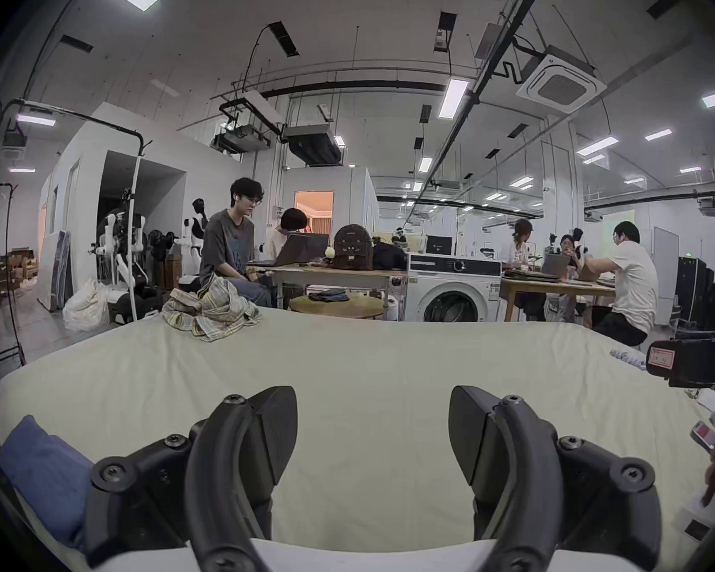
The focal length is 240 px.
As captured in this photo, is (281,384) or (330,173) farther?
(330,173)

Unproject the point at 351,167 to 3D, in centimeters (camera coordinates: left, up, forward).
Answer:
(19.0, 321.5, 590.6)

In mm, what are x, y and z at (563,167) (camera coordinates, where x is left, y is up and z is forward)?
(-5561, 3246, 4253)

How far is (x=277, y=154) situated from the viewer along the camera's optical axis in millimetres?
5474

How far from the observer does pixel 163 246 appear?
331.5cm

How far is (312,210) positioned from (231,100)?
3.553m

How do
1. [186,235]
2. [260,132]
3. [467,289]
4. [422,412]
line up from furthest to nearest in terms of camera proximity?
[260,132] → [186,235] → [467,289] → [422,412]

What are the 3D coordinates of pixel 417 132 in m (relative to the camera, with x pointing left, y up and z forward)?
(-1.767, 4.669, 6.075)

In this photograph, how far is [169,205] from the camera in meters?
3.671

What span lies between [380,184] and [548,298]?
6545mm

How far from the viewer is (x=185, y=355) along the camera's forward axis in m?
0.490

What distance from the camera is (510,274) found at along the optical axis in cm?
131.5

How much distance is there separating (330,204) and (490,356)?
6.131m

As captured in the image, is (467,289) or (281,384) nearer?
(281,384)

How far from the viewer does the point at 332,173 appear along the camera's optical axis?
592.6 centimetres

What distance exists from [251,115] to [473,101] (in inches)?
183.08

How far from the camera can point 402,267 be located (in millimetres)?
1439

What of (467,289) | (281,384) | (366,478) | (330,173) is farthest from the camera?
(330,173)

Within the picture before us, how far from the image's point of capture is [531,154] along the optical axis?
5.034 m

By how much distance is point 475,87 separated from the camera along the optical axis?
110.81 inches

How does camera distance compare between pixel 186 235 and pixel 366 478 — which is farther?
pixel 186 235

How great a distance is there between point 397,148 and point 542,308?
21.537 feet

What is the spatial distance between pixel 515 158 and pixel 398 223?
4581 millimetres
